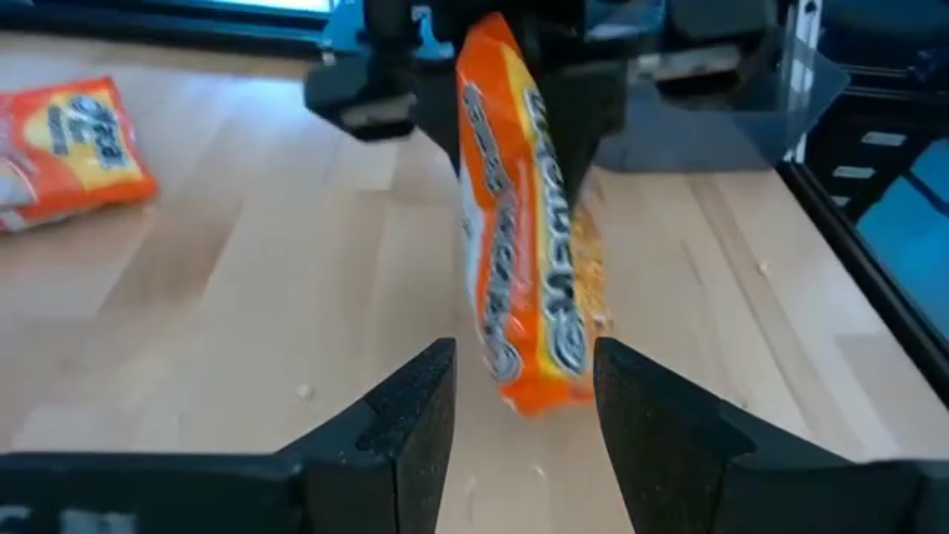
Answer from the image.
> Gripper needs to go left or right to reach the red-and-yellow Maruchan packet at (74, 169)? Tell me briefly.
Left, I think.
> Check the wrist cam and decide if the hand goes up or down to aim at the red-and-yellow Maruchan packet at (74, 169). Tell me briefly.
Up from the camera's view.
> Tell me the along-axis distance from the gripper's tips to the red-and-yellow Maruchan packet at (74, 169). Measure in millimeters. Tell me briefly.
Approx. 198 millimeters.
